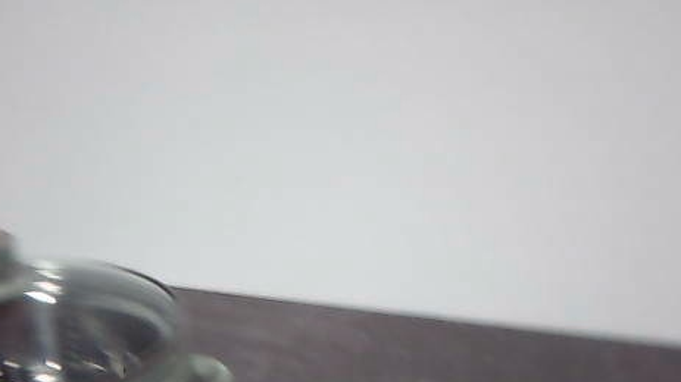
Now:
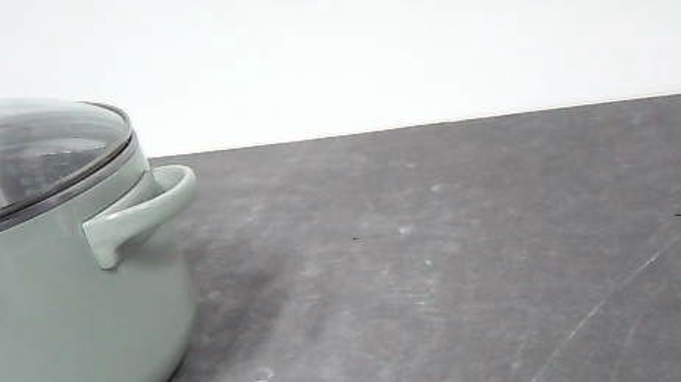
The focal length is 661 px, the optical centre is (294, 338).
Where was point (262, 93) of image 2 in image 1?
[285, 255]
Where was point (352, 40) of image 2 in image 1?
[373, 231]
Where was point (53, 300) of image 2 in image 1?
out of view
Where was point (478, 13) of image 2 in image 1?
[486, 236]
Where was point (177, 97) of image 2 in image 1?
[208, 241]
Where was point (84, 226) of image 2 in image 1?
out of view
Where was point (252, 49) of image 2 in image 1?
[285, 218]
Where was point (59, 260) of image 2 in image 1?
out of view
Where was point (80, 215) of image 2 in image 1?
out of view
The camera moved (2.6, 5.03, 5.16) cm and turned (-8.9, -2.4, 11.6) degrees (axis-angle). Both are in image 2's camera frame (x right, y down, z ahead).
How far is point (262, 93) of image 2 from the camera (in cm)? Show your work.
Same point in image 1: (285, 255)
Lens distortion: small
Corrected for the turn = (285, 255) rotated by (8.9, 2.4, -11.6) degrees = (285, 149)
Parallax in y = 149 − 93 = 56 px
Pixels from centre = 149 − 338 = -189 px
Depth = (focal length × move down − pixels from centre × move ahead) ÷ parallax = (661 × 5.03 − (-189) × 5.16) ÷ 56 = (3324.83 − (-975.24)) ÷ 56 = 4300.07 ÷ 56 = 76.8 cm
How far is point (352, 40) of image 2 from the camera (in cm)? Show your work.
Same point in image 1: (373, 231)
Lens distortion: small
Corrected for the turn = (373, 231) rotated by (8.9, 2.4, -11.6) degrees = (370, 104)
Parallax in y = 104 − 40 = 64 px
Pixels from centre = 104 − 338 = -234 px
Depth = (focal length × move down − pixels from centre × move ahead) ÷ parallax = (661 × 5.03 − (-234) × 5.16) ÷ 64 = (3324.83 − (-1207.44)) ÷ 64 = 4532.27 ÷ 64 = 70.8 cm
